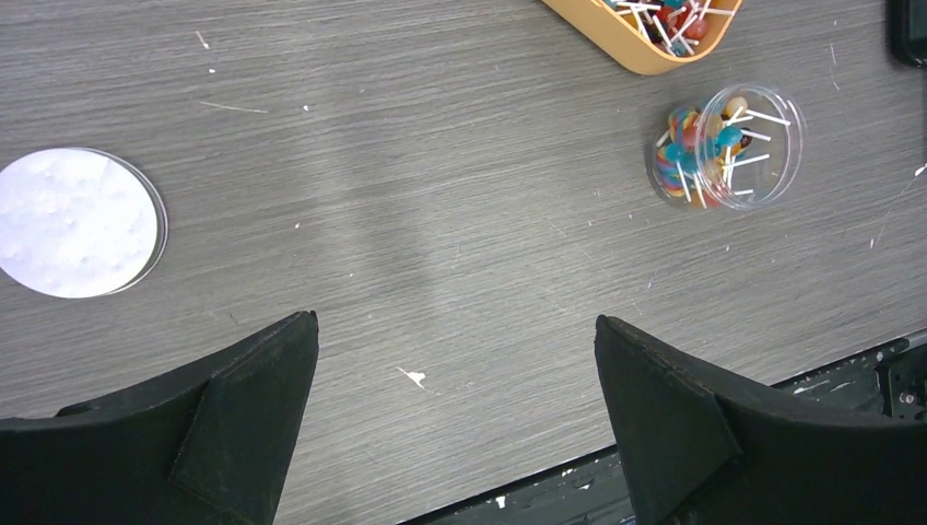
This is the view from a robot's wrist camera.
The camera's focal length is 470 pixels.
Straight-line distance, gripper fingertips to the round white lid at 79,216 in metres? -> 0.240 metres away.
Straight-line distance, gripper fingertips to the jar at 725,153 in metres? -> 0.271 metres away.
